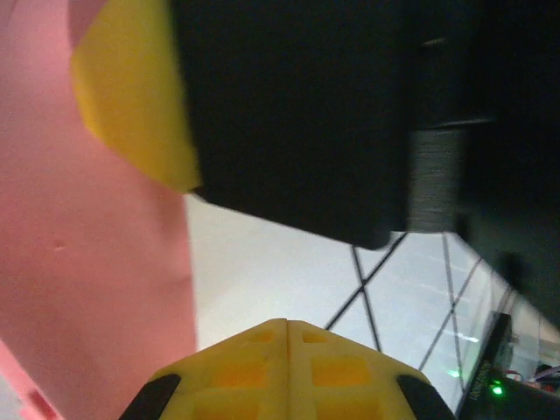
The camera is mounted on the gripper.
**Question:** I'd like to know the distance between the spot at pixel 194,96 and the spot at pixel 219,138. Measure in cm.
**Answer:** 0.7 centimetres

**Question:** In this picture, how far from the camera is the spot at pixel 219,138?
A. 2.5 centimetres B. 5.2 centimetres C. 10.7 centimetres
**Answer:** B

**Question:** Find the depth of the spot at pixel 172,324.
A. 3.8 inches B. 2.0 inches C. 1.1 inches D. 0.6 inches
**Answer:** A

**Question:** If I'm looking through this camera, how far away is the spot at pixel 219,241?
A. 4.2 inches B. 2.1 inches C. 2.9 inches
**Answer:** A

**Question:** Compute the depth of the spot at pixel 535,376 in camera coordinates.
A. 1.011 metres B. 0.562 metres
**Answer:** B

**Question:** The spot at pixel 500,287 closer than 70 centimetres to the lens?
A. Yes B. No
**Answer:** A

